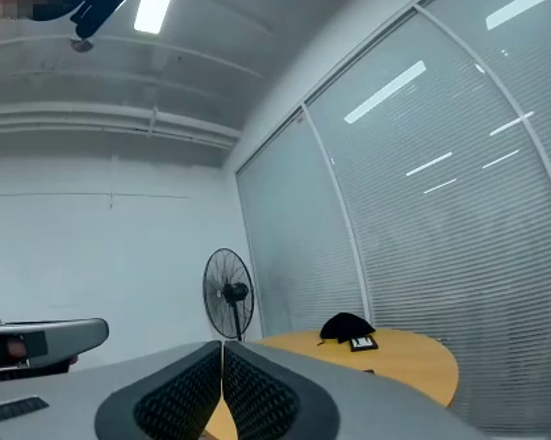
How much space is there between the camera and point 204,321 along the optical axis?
5.187ft

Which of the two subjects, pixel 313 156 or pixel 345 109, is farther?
pixel 313 156

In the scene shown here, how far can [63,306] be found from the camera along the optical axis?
2.917ft

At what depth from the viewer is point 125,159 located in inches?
65.18

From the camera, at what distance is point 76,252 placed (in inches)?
43.29

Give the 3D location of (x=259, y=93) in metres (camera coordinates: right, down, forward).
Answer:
(-0.116, -1.310, 1.919)

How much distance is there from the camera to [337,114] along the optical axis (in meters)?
1.300

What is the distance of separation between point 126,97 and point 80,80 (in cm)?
55.4

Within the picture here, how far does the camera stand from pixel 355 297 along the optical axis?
3.767 ft

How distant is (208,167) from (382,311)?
2201 millimetres

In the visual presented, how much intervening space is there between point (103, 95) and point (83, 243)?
167.5cm

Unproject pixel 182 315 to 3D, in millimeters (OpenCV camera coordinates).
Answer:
(-791, 840, 1476)

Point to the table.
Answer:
(401,360)

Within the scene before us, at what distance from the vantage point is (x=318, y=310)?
1330mm

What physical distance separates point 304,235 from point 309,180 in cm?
40.2

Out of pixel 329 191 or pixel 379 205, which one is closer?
pixel 379 205

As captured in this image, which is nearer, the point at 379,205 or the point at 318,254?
the point at 379,205

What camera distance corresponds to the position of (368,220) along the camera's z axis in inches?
44.86
